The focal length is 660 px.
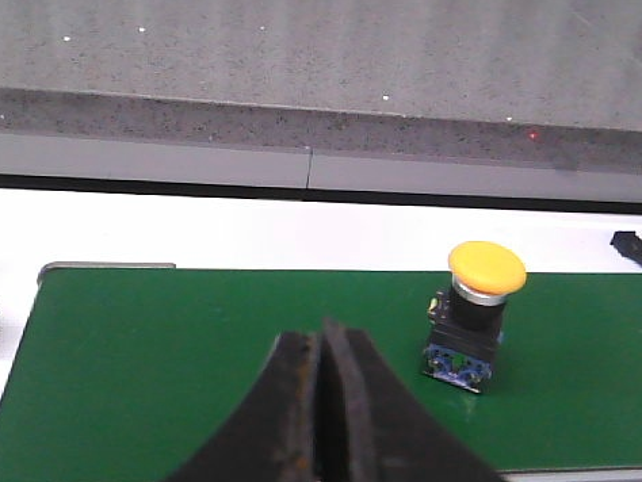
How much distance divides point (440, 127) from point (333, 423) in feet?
1.63

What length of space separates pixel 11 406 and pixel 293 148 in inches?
13.07

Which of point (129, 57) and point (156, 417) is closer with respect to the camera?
point (156, 417)

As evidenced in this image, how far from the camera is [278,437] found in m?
0.08

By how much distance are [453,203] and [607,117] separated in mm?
158

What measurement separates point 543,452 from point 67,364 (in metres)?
0.24

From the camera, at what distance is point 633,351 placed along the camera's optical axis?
39.7 centimetres

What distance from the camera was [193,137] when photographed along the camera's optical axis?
56.7 cm

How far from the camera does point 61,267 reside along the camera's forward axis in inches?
15.75

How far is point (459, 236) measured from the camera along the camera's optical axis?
23.47 inches

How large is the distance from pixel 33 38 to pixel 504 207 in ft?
1.54

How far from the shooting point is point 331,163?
1.968 ft

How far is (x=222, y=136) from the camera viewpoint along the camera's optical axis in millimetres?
568

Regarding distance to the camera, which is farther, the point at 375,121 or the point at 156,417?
the point at 375,121

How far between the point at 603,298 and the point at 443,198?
226 mm

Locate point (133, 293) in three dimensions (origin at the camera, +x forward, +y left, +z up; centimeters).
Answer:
(39.0, 11.0, -3.0)

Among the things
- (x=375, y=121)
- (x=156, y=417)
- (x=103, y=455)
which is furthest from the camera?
(x=375, y=121)

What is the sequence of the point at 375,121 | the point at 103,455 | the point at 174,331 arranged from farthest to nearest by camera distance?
the point at 375,121 > the point at 174,331 > the point at 103,455

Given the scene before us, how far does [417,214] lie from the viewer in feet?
2.02

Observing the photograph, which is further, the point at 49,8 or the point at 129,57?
the point at 49,8

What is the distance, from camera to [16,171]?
58.1 cm

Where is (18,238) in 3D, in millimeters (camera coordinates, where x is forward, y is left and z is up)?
(524, 238, 2)

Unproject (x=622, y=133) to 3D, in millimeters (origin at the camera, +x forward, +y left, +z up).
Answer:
(593, -268, 96)
